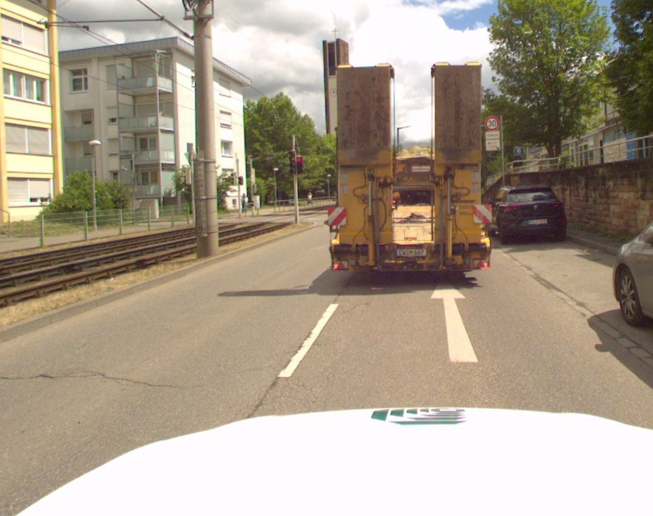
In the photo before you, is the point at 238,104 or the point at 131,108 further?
the point at 238,104

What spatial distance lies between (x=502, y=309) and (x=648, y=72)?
37.7ft

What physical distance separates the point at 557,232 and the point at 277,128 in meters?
60.3

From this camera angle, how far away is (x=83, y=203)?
29056 mm

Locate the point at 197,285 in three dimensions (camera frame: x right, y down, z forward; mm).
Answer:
(-2036, 397, 10034)

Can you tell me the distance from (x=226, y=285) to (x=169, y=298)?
1.31m

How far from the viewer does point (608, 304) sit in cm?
690

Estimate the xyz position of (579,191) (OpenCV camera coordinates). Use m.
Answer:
(7.60, -1.94, 16.17)

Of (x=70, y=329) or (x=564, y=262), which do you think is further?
(x=564, y=262)

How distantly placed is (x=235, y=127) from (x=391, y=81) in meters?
48.5

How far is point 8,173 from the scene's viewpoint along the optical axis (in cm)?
3019

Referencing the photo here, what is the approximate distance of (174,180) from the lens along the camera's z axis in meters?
45.7

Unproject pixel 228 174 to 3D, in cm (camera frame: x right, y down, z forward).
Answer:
(-761, -681, 4742)

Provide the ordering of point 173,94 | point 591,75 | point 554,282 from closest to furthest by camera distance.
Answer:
point 554,282, point 591,75, point 173,94

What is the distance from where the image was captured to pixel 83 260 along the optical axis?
57.1ft

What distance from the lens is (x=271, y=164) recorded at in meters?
65.7

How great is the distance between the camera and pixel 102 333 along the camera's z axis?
273 inches

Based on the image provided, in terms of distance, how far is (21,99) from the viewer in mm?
30796

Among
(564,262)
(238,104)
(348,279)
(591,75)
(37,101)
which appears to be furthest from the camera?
(238,104)

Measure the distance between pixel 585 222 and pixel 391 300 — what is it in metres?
10.4

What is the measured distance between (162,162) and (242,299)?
40.0 metres

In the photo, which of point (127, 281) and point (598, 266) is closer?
point (598, 266)

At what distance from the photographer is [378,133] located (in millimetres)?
8821
